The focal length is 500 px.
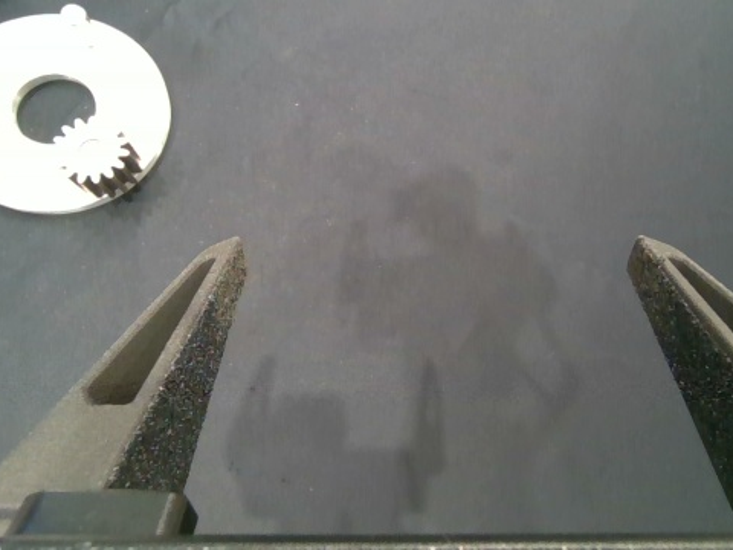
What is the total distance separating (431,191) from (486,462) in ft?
0.605

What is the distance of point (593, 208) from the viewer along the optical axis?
359 mm

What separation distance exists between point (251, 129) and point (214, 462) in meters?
0.216

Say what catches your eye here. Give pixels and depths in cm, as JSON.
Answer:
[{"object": "disc", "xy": [141, 107], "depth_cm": 33.3}]

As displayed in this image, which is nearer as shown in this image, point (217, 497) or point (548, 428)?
point (217, 497)

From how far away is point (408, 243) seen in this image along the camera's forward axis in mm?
338

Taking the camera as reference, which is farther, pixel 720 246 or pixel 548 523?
pixel 720 246

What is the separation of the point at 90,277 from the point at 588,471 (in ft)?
1.117

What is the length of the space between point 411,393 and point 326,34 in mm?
265

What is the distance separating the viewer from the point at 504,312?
335 millimetres

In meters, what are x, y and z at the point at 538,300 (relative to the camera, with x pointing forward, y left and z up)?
(0.339, -0.120, -0.018)

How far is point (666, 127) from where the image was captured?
382mm

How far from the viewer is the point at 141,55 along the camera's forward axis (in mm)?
341

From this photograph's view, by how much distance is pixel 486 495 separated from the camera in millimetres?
307

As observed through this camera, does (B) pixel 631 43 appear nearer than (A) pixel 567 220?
No

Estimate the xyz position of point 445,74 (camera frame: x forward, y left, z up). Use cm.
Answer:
(37.1, -6.0, 15.1)

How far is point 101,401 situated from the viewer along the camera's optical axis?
0.082m

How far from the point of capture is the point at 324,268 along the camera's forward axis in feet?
1.079
